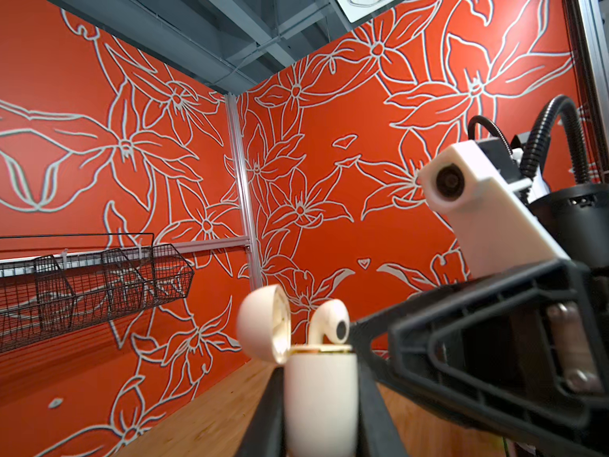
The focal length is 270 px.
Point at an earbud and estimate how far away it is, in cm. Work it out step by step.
Pixel: (328, 323)
Opposite edges: (310, 322), (349, 322)
Apparent size = 349 - 310 = 39 px
Physical size ≈ 1.2 cm
Distance from the camera = focal length · physical size / apparent size = 270 · 1.2 / 39 = 8.3 cm
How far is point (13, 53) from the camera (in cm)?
53.1
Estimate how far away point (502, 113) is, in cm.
66.4
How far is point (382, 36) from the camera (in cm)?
79.0
